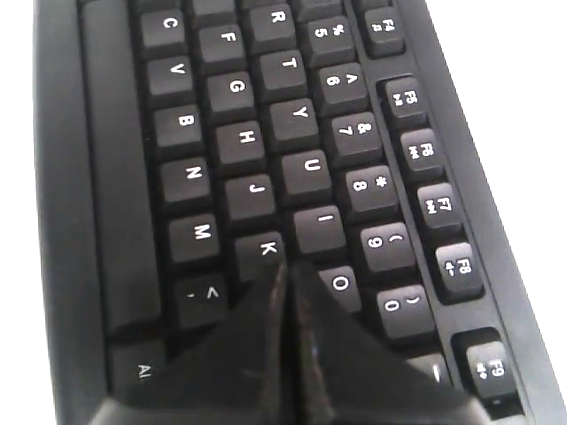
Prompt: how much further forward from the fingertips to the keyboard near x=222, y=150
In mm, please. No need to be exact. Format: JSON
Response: {"result_mm": 37}

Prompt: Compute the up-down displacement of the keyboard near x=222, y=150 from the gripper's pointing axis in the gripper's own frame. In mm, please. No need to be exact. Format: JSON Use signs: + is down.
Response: {"down_mm": -37}

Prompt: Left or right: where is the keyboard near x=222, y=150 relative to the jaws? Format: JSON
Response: {"result": "left"}

